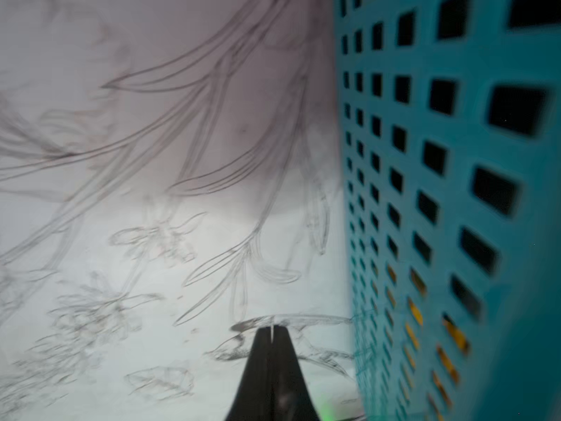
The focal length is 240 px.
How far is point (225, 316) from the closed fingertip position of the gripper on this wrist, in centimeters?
6.6

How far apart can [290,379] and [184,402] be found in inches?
6.23

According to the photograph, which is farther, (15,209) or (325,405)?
(325,405)

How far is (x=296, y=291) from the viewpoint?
159 mm

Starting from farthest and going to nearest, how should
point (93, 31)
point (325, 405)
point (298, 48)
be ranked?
point (325, 405)
point (298, 48)
point (93, 31)

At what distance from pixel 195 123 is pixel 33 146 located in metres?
0.06

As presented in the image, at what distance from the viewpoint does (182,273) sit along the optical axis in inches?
5.09

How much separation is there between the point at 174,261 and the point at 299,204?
74mm

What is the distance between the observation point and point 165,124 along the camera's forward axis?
9.7 cm

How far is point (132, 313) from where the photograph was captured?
0.13 m

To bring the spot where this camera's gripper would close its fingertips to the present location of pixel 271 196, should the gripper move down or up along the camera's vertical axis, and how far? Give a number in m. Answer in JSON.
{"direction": "up", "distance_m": 0.056}

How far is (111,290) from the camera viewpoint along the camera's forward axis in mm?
122

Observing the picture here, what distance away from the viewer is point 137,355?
145mm

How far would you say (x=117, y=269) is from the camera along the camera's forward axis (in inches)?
4.64

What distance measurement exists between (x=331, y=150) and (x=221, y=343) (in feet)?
0.45

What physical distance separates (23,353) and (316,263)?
169 mm

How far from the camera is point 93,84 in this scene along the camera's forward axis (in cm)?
8.5

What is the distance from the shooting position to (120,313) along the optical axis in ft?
0.42

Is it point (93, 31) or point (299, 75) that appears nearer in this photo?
point (93, 31)

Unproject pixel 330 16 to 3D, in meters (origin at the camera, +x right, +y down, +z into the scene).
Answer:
(0.020, -0.075, 0.098)

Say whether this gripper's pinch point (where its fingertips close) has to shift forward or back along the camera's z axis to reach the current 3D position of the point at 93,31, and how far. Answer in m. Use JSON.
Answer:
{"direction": "back", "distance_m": 0.017}

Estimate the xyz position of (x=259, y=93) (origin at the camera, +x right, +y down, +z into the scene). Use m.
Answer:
(-0.009, -0.048, 0.102)

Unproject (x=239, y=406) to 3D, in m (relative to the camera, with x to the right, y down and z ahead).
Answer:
(-0.011, 0.046, 0.061)

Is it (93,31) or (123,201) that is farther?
(123,201)

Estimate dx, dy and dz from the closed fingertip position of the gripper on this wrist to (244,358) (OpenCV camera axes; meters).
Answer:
(-0.023, 0.051, 0.077)

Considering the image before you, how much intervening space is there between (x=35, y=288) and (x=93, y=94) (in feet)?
0.31

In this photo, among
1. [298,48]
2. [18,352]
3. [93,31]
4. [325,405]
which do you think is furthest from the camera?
[325,405]
